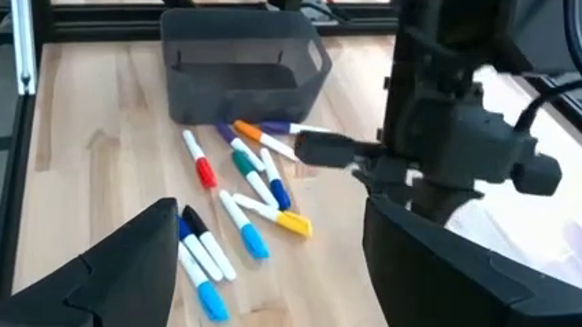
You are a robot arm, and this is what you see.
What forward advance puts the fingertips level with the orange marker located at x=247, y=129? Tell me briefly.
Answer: Estimated 408 millimeters.
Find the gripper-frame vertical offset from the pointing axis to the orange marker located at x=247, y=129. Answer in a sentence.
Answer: Move 115 millimeters down.
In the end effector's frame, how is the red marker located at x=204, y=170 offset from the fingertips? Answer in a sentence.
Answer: It's 47 millimeters left, 140 millimeters down and 343 millimeters forward in the gripper's frame.
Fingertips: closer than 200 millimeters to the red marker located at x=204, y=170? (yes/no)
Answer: no
